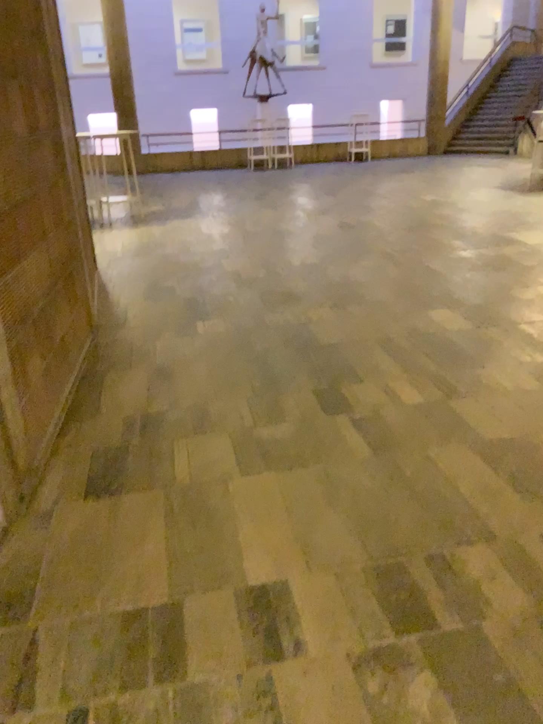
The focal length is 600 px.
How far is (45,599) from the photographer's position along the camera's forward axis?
1.90 metres

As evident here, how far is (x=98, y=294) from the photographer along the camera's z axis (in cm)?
491

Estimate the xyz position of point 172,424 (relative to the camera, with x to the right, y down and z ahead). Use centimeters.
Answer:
(-48, 35, 295)

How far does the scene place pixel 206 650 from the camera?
168 cm

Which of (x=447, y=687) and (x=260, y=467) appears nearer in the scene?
(x=447, y=687)

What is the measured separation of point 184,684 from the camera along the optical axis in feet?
5.19

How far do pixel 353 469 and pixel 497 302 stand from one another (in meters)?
2.53

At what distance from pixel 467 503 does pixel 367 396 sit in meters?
0.97

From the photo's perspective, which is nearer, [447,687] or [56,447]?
[447,687]

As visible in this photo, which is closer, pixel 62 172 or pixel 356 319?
pixel 62 172

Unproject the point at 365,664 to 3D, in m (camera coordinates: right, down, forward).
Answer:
(0.25, 0.84, 1.61)

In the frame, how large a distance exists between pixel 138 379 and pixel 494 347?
2.15 m

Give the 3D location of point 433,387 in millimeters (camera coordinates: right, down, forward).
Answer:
(864, 178, 3176)

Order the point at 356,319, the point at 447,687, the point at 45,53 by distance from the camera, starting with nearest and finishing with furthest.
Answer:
the point at 447,687
the point at 45,53
the point at 356,319

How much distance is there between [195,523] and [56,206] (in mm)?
2194

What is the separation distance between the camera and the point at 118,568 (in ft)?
6.59

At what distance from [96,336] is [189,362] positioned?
86 cm

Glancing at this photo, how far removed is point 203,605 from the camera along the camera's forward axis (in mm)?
1835

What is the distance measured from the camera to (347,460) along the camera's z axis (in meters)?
2.56

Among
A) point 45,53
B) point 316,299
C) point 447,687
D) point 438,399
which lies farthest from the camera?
point 316,299

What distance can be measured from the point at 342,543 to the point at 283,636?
445mm

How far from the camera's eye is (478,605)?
1.78 meters

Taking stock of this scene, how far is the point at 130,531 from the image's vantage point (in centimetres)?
219
